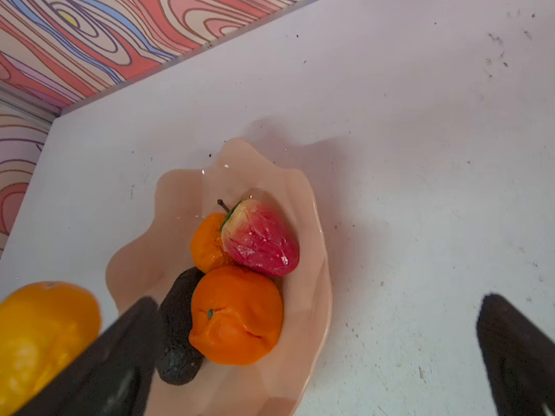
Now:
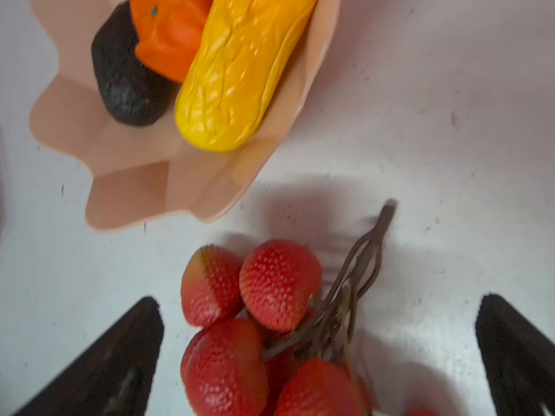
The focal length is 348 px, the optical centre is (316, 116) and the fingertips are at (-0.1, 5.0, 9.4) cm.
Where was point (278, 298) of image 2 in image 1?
out of view
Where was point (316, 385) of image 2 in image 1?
out of view
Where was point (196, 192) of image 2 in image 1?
out of view
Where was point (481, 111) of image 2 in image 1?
[439, 367]
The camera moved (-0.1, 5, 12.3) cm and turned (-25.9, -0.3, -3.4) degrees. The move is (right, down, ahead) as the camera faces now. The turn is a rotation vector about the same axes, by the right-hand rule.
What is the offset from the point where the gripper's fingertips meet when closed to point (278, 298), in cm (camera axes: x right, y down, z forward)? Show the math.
Match in image 1: out of view, so can't triangulate
Depth by eye ~ 15.8 cm
Right of the camera ~ -1.7 cm
Down from the camera ~ 7.8 cm
From the fingertips = (right, down, depth) - fingertips = (-1.7, 7.8, 15.8) - (-0.1, 5.0, 9.4) = (-1.6, 2.8, 6.4) cm
Would the fingertips close on that exact spot? no
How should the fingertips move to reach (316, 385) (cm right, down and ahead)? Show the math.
Match in image 1: out of view, so can't triangulate
Depth by eye ~ 13.9 cm
Right of the camera ~ 0.0 cm
Down from the camera ~ 10.1 cm
From the fingertips = (right, down, depth) - fingertips = (0.0, 10.1, 13.9) - (-0.1, 5.0, 9.4) = (0.1, 5.1, 4.5) cm
Would the fingertips close on that exact spot? no
